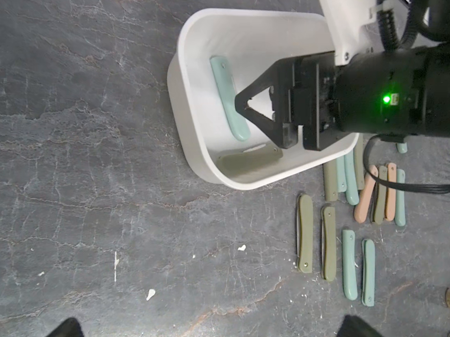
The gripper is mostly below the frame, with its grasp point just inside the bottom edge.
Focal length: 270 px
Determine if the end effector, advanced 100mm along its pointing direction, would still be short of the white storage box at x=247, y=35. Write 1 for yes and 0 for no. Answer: 1
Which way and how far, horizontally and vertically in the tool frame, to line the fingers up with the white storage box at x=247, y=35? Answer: 43mm to the right / 80mm up
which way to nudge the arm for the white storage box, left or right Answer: right
